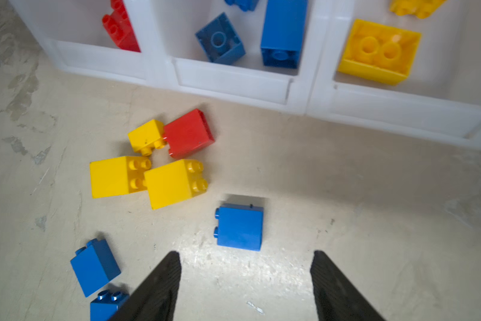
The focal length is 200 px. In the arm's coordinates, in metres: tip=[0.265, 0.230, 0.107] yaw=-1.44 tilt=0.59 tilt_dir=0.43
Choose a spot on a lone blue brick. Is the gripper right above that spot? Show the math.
Lone blue brick: at (239, 227)
Where the gripper would land: (262, 223)
Offset right in the picture ≈ -0.020 m
Offset up in the picture ≈ -0.003 m
Picture right, in the arm's axes = (cos(yaw), sin(yaw)) = (cos(-1.44), sin(-1.44)) = (0.130, -0.991)
Picture up, in the arm's axes = (-sin(yaw), cos(yaw)) = (0.991, 0.130)
Move = offset right * picture right + offset up * picture up = -0.020 * (0.130, -0.991) + (-0.003) * (0.991, 0.130) = (-0.006, 0.019) m
Goal = tip + move = (0.265, 0.230) + (-0.006, 0.019) = (0.259, 0.249) m
Distance to move = sqrt((-0.006)^2 + 0.019^2) = 0.01992 m
Lined up (within 0.02 m)? 0.01992 < 0.02, so yes
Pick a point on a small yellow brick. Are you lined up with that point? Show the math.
Small yellow brick: at (147, 137)
Where the gripper would land: (262, 223)
Offset right in the picture ≈ -0.110 m
Offset up in the picture ≈ 0.072 m
Picture right, in the arm's axes = (cos(yaw), sin(yaw)) = (cos(-1.44), sin(-1.44)) = (0.130, -0.991)
Picture up, in the arm's axes = (-sin(yaw), cos(yaw)) = (0.991, 0.130)
Move = offset right * picture right + offset up * picture up = -0.110 * (0.130, -0.991) + 0.072 * (0.991, 0.130) = (0.057, 0.118) m
Goal = tip + move = (0.265, 0.230) + (0.057, 0.118) = (0.322, 0.348) m
Distance to move = sqrt(0.057^2 + 0.118^2) = 0.131 m
Lined up (within 0.02 m)? 0.131 >= 0.02, so no
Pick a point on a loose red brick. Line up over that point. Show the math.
Loose red brick: at (189, 134)
Where the gripper would land: (262, 223)
Offset right in the picture ≈ -0.067 m
Offset up in the picture ≈ 0.073 m
Picture right, in the arm's axes = (cos(yaw), sin(yaw)) = (cos(-1.44), sin(-1.44)) = (0.130, -0.991)
Picture up, in the arm's axes = (-sin(yaw), cos(yaw)) = (0.991, 0.130)
Move = offset right * picture right + offset up * picture up = -0.067 * (0.130, -0.991) + 0.073 * (0.991, 0.130) = (0.064, 0.076) m
Goal = tip + move = (0.265, 0.230) + (0.064, 0.076) = (0.329, 0.306) m
Distance to move = sqrt(0.064^2 + 0.076^2) = 0.099 m
Lined up before moving (within 0.02 m)? 0.099 >= 0.02, so no
